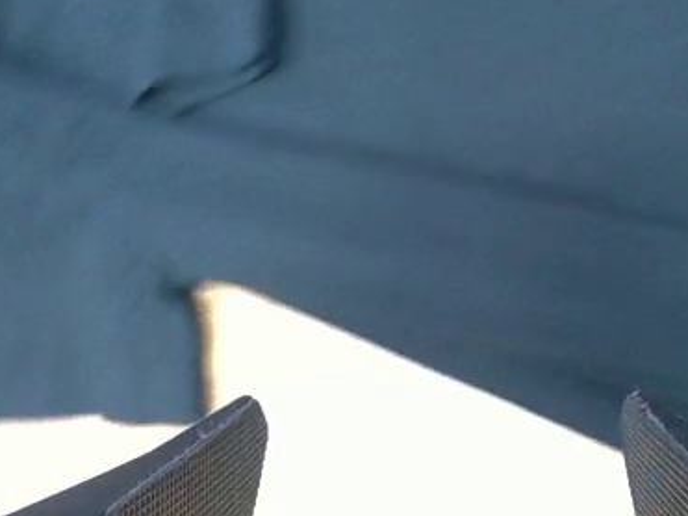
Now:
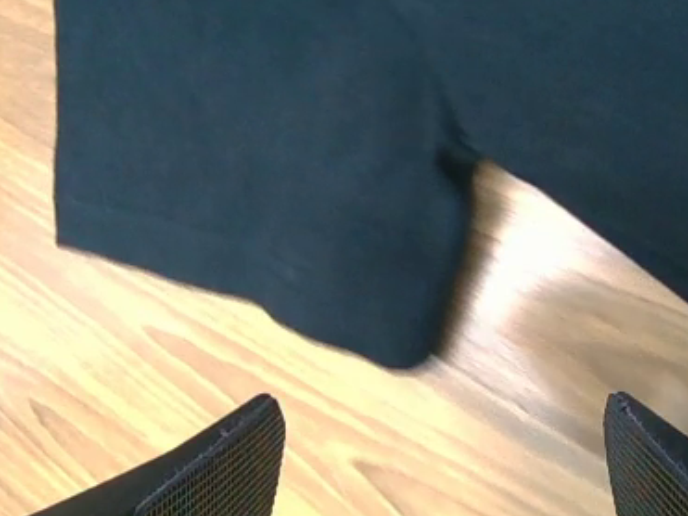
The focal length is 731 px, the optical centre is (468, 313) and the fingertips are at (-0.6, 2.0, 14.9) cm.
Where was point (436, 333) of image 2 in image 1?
[199, 398]
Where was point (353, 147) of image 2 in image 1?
[114, 296]
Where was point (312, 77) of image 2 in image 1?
[77, 263]
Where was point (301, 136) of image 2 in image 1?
[82, 300]
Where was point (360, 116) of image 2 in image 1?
[110, 278]
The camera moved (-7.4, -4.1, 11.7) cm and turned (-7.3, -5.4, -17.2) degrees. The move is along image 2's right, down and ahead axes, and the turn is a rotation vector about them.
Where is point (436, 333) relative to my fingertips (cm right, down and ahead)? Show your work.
Same point in image 1: (199, 398)
Lens distortion: small
With the camera's turn undone = (199, 398) rotated by (7.3, 5.4, 17.2) degrees = (275, 234)
Parallax in x = 275 − 436 = -161 px
Pixels from centre = 275 − 468 = -193 px
Depth = (focal length × move right − pixels from centre × move ahead) ÷ parallax = (731 × (-7.4) − (-193) × 11.7) ÷ (-161) = (-5409.4 − (-2258.1)) ÷ (-161) = -3151.3 ÷ (-161) = 19.6 cm
Right of the camera = (x − centre x) × depth ÷ focal length = (436 − 468) × 19.6 ÷ 731 = -0.9 cm
Down from the camera = (y − centre y) × depth ÷ focal length = (333 − 313) × 19.6 ÷ 731 = 0.5 cm
Offset = (right, down, depth) − fingertips = (-0.9, 0.5, 19.6) − (-0.6, 2.0, 14.9) = (-0.3, -1.5, 4.7) cm
Between the fingers? no
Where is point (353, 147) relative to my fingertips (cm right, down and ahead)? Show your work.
Same point in image 1: (114, 296)
Lens distortion: small
With the camera's turn undone = (114, 296) rotated by (7.3, 5.4, 17.2) degrees = (223, 113)
Parallax in x = 223 − 353 = -130 px
Pixels from centre = 223 − 468 = -245 px
Depth = (focal length × move right − pixels from centre × move ahead) ÷ parallax = (731 × (-7.4) − (-245) × 11.7) ÷ (-130) = (-5409.4 − (-2866.5)) ÷ (-130) = -2542.9 ÷ (-130) = 19.6 cm
Right of the camera = (x − centre x) × depth ÷ focal length = (353 − 468) × 19.6 ÷ 731 = -3.1 cm
Down from the camera = (y − centre y) × depth ÷ focal length = (147 − 313) × 19.6 ÷ 731 = -4.5 cm
Offset = (right, down, depth) − fingertips = (-3.1, -4.5, 19.6) − (-0.6, 2.0, 14.9) = (-2.5, -6.5, 4.7) cm
Between the fingers? no
